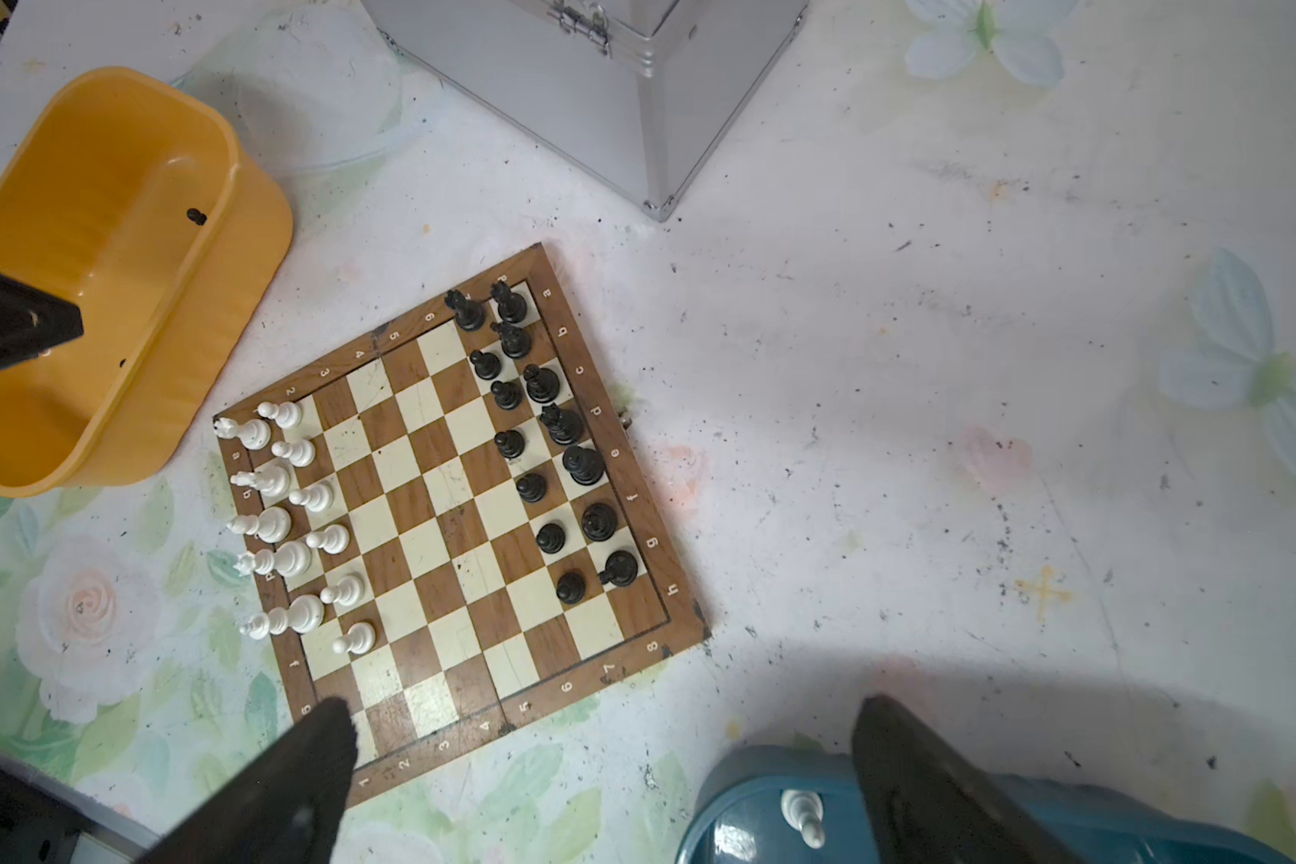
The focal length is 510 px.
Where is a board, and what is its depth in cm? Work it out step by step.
Position in the image: (483, 658)
Endpoints: (352, 341), (529, 723)
Size in pixels = sqrt((529 - 352)**2 + (723 - 341)**2) = 421 px
Physical size ~ 24.0 cm
Depth = focal length * physical size / size in pixels = 510 * 24.0 / 421 = 29.1 cm
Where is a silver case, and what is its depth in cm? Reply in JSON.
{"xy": [631, 102], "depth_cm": 24.0}
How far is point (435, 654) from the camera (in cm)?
29.1
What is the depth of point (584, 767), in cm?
28.5
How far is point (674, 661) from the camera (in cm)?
28.6
